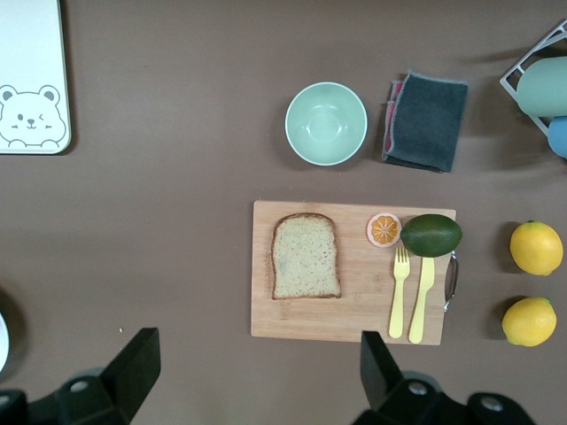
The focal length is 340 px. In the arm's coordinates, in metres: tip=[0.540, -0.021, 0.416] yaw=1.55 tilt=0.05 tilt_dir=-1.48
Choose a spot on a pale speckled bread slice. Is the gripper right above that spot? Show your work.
Pale speckled bread slice: at (304, 243)
Where the gripper would land: (288, 220)
Gap right in the picture ~ 0.025 m
Gap up in the picture ~ -0.038 m
Picture right, in the arm's axes = (cos(yaw), sin(yaw)) = (cos(1.55), sin(1.55)) = (0.021, 1.000)
Picture up, in the arm's axes = (-sin(yaw), cos(yaw)) = (-1.000, 0.021)
Move = gap right * picture right + gap up * picture up = 0.025 * (0.021, 1.000) + (-0.038) * (-1.000, 0.021) = (0.039, 0.024) m
Target = tip + move = (0.540, -0.021) + (0.039, 0.024) = (0.579, 0.003) m
Distance to move = sqrt(0.039**2 + 0.024**2) = 0.046 m
Lined up (within 0.02 m)? 0.046 >= 0.02, so no
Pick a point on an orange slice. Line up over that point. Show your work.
Orange slice: at (384, 226)
Where the gripper would land: (288, 220)
Gap right in the picture ~ 0.156 m
Gap up in the picture ~ -0.011 m
Picture right, in the arm's axes = (cos(yaw), sin(yaw)) = (cos(1.55), sin(1.55)) = (0.021, 1.000)
Picture up, in the arm's axes = (-sin(yaw), cos(yaw)) = (-1.000, 0.021)
Move = gap right * picture right + gap up * picture up = 0.156 * (0.021, 1.000) + (-0.011) * (-1.000, 0.021) = (0.014, 0.156) m
Target = tip + move = (0.540, -0.021) + (0.014, 0.156) = (0.554, 0.135) m
Distance to move = sqrt(0.014**2 + 0.156**2) = 0.157 m
Lined up before moving (within 0.02 m)? 0.157 >= 0.02, so no
